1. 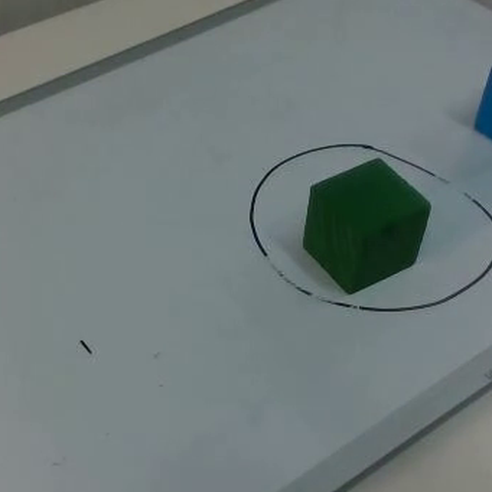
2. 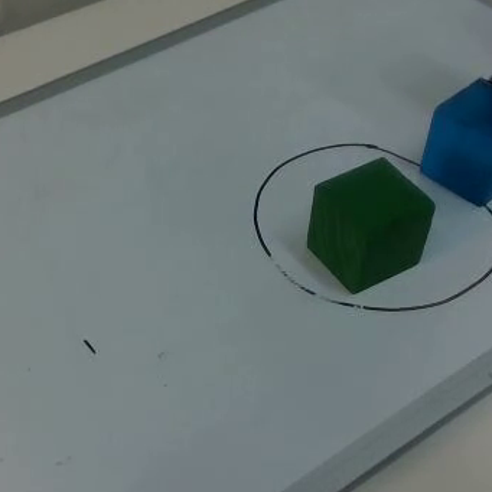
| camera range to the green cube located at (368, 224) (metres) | 0.484 |
